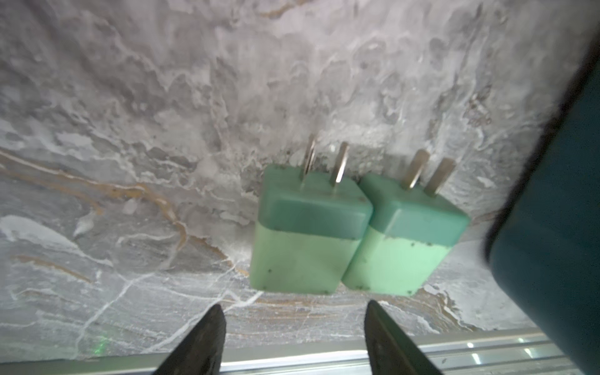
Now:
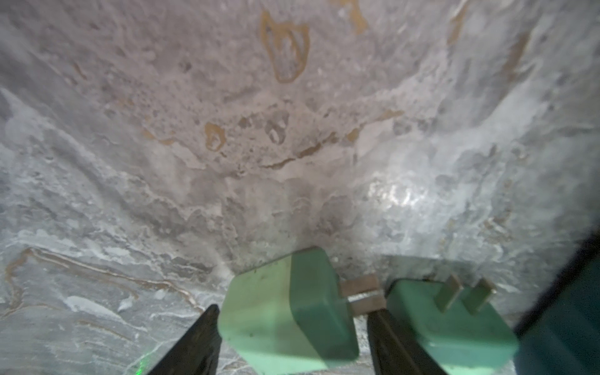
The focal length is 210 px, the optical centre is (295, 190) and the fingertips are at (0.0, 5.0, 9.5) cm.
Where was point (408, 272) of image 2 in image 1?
[401, 164]
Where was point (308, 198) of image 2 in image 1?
[307, 62]
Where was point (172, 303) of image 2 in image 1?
[145, 219]
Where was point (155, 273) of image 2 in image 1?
[125, 173]
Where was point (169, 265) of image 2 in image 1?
[144, 161]
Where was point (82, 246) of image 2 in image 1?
[24, 132]
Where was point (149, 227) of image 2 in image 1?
[119, 100]
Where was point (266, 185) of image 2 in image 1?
[262, 42]
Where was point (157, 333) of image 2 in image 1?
[126, 268]
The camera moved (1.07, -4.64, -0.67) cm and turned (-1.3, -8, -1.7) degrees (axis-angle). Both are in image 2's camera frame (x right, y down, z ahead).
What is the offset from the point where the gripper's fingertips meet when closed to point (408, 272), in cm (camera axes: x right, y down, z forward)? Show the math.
In image 1: (401, 164)
Lens distortion: small
Corrected for the turn = (401, 164) rotated by (1.3, 8, 1.7) degrees = (442, 161)
Shift in y = 161 - 272 = -111 px
Pixels from centre = 161 - 190 = -29 px
Depth = (focal length × move down - pixels from centre × move ahead) / shift = (210 × (-4.64) - (-29) × (-0.67)) / (-111) = (-974.4 - 19.43) / (-111) = -993.83 / (-111) = 9.0 cm
Right of the camera ≈ 4.8 cm
Down from the camera ≈ 3.3 cm
From the fingertips = (right, down, depth) - fingertips = (4.8, 3.3, 9.0) - (0.0, 5.0, 9.5) = (4.8, -1.7, -0.5) cm
If I closed now, would that point be between the fingertips? maybe
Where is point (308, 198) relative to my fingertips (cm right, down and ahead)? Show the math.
In image 1: (307, 62)
Lens distortion: small
Corrected for the turn = (307, 62) rotated by (1.3, 8, 1.7) degrees = (341, 54)
Shift in y = 54 - 198 = -144 px
Pixels from centre = 54 - 190 = -136 px
Depth = (focal length × move down - pixels from centre × move ahead) / shift = (210 × (-4.64) - (-136) × (-0.67)) / (-144) = (-974.4 - 91.12) / (-144) = -1065.52 / (-144) = 7.4 cm
Right of the camera = (x - centre x) × depth / focal length = (308 - 295) × 7.4 / 210 = 0.5 cm
Down from the camera = (y - centre y) × depth / focal length = (198 - 190) × 7.4 / 210 = 0.3 cm
From the fingertips = (right, down, depth) - fingertips = (0.5, 0.3, 7.4) - (0.0, 5.0, 9.5) = (0.5, -4.7, -2.1) cm
If I closed now, would that point be between the fingertips? no
